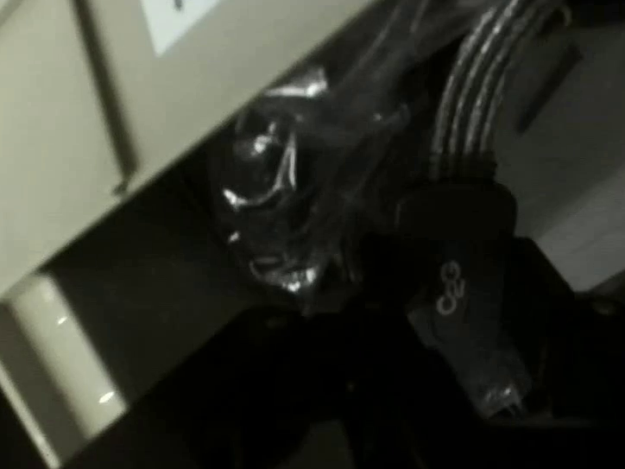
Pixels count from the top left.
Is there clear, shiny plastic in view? Yes, there is some clear, shiny plastic near the top middle.
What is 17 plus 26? It's 43
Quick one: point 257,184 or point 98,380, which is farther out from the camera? Farther: point 257,184
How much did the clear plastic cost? I can't tell its cost from the photo.
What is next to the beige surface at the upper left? Crinkled clear plastic
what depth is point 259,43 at 89 millimeters.
